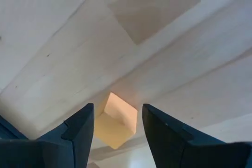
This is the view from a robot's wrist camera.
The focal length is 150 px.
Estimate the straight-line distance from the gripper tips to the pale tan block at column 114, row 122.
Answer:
0.9 cm.
